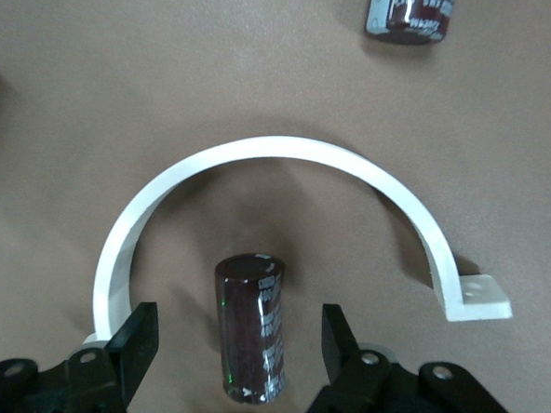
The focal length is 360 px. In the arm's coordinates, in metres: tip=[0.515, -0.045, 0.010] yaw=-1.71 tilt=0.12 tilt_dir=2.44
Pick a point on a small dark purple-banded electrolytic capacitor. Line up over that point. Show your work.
Small dark purple-banded electrolytic capacitor: pixel (247, 278)
Spot straight below the gripper: (239, 330)
Offset right in the picture: about 0.005 m
Offset up in the picture: about 0.029 m
Picture right, in the arm's axes = (cos(yaw), sin(yaw)) = (cos(-1.71), sin(-1.71)) = (-0.139, -0.990)
Picture up, in the arm's axes = (-sin(yaw), cos(yaw)) = (0.990, -0.139)
Move = offset right * picture right + offset up * picture up = 0.005 * (-0.139, -0.990) + 0.029 * (0.990, -0.139) = (0.028, -0.009) m
Target = tip + move = (0.515, -0.045) + (0.028, -0.009) = (0.543, -0.054) m
Length of the move = sqrt(0.028^2 + (-0.009)^2) = 0.029 m
Lined up to begin with (within 0.02 m)? 0.029 >= 0.02, so no
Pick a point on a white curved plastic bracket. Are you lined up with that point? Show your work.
White curved plastic bracket: pixel (473, 297)
Spot straight below the gripper: (239, 330)
Offset right in the picture: about 0.100 m
Offset up in the picture: about 0.019 m
Picture right, in the arm's axes = (cos(yaw), sin(yaw)) = (cos(-1.71), sin(-1.71)) = (-0.139, -0.990)
Picture up, in the arm's axes = (-sin(yaw), cos(yaw)) = (0.990, -0.139)
Move = offset right * picture right + offset up * picture up = 0.100 * (-0.139, -0.990) + 0.019 * (0.990, -0.139) = (0.005, -0.102) m
Target = tip + move = (0.515, -0.045) + (0.005, -0.102) = (0.520, -0.147) m
Length of the move = sqrt(0.005^2 + (-0.102)^2) = 0.102 m
Lined up (within 0.02 m)? 0.102 >= 0.02, so no
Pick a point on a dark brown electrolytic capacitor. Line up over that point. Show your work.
Dark brown electrolytic capacitor: pixel (412, 1)
Spot straight below the gripper: (239, 330)
Offset right in the picture: about 0.066 m
Offset up in the picture: about 0.133 m
Picture right, in the arm's axes = (cos(yaw), sin(yaw)) = (cos(-1.71), sin(-1.71)) = (-0.139, -0.990)
Picture up, in the arm's axes = (-sin(yaw), cos(yaw)) = (0.990, -0.139)
Move = offset right * picture right + offset up * picture up = 0.066 * (-0.139, -0.990) + 0.133 * (0.990, -0.139) = (0.122, -0.084) m
Target = tip + move = (0.515, -0.045) + (0.122, -0.084) = (0.637, -0.129) m
Length of the move = sqrt(0.122^2 + (-0.084)^2) = 0.148 m
Lined up to begin with (within 0.02 m)? 0.148 >= 0.02, so no
